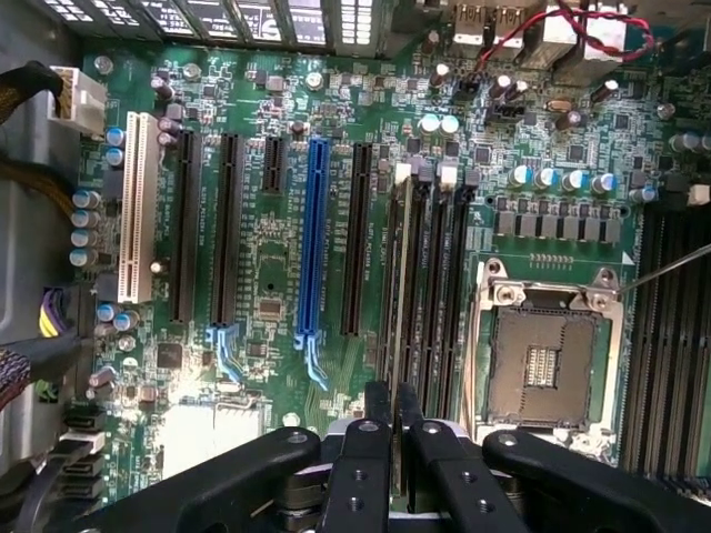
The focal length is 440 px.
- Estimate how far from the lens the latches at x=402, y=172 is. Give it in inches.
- ~7.5 inches.
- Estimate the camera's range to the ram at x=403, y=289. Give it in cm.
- ~20.8 centimeters.
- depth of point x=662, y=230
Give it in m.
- ~0.211 meters.
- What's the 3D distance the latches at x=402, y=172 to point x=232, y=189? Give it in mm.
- ~77 millimeters.
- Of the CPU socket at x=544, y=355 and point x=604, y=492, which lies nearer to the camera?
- Point x=604, y=492.
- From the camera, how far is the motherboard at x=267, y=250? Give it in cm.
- ~20.9 centimeters.
